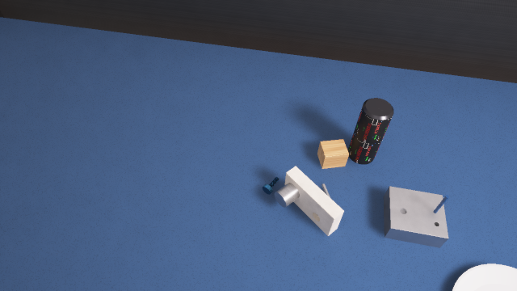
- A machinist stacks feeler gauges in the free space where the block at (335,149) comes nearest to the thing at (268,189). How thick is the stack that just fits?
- 90 millimeters.
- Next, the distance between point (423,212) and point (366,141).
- 152 millimeters.
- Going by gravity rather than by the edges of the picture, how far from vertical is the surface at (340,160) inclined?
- 0 deg.
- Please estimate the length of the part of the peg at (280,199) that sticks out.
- 31 millimeters.
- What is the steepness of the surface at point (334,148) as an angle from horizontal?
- 0 deg.
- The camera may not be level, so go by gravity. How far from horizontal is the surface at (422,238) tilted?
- 89 deg.
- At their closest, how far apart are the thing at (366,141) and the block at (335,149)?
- 13 millimeters.
